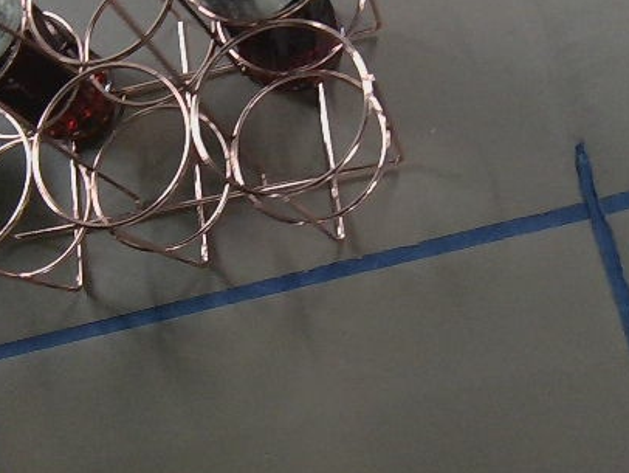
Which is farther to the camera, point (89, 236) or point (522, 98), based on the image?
point (89, 236)

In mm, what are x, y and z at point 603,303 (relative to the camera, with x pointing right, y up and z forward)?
(154, -35, 388)

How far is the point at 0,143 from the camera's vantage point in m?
0.50

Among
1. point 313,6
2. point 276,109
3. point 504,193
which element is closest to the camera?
point 313,6

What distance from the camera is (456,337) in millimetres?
402

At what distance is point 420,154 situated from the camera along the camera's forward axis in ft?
1.41

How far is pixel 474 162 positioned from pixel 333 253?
0.10 metres

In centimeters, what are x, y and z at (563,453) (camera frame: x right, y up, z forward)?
(12.9, -11.3, 37.8)

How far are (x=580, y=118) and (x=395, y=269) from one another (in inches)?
5.25

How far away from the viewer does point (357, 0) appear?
459 mm

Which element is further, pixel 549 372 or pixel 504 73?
pixel 504 73

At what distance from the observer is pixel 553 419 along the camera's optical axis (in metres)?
0.38

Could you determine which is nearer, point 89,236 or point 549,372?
point 549,372

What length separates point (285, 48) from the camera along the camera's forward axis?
39.5 centimetres

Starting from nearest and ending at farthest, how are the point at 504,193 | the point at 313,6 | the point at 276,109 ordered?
1. the point at 313,6
2. the point at 504,193
3. the point at 276,109

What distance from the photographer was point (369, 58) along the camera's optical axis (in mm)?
450

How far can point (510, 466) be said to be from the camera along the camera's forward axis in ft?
1.25

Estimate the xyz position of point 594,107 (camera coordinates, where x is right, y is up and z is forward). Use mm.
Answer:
(157, 72, 411)

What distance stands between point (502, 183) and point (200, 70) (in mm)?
201

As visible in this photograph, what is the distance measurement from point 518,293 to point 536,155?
0.08 metres

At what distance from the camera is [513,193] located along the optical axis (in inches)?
16.21

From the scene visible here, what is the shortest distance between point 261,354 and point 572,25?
0.866 ft

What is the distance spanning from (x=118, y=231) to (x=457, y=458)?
24.9 cm
